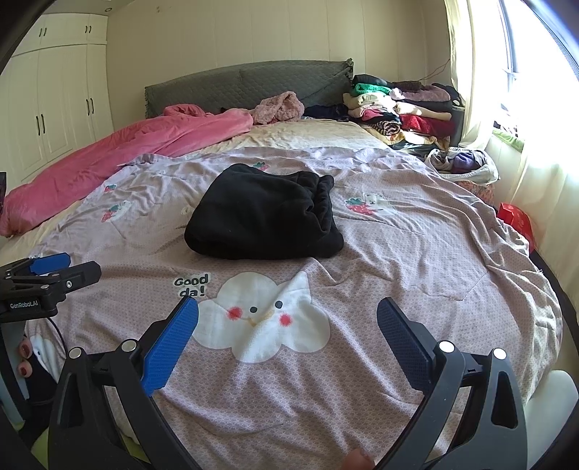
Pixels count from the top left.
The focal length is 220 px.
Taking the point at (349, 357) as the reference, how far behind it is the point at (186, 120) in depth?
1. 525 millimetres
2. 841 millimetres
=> 2.
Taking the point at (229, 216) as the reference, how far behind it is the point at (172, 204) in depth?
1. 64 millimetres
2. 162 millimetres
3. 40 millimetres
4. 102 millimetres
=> 2.
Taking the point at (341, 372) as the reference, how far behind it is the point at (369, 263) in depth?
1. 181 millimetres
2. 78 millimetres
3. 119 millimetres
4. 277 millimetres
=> 2.
